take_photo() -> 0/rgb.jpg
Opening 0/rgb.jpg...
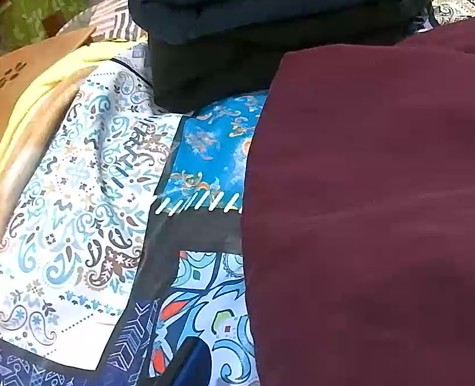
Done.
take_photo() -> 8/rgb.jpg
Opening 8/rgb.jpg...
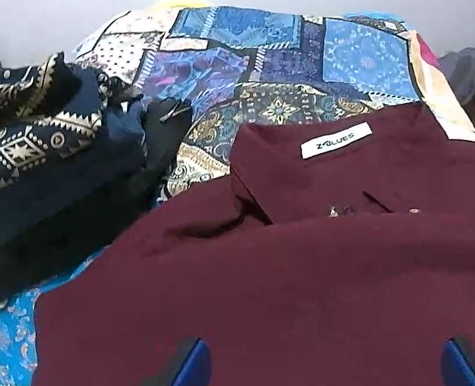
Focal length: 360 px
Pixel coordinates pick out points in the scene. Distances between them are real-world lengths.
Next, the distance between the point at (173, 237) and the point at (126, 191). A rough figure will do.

~10 centimeters

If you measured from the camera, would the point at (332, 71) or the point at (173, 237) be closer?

the point at (173, 237)

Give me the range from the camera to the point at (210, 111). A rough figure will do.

~38 centimeters

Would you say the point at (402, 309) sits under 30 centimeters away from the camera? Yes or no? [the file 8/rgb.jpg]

yes

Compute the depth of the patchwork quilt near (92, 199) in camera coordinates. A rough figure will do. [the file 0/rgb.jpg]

~24 centimeters

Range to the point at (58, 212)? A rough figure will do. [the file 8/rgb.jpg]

~31 centimeters

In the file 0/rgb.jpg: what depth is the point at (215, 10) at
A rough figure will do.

~25 centimeters

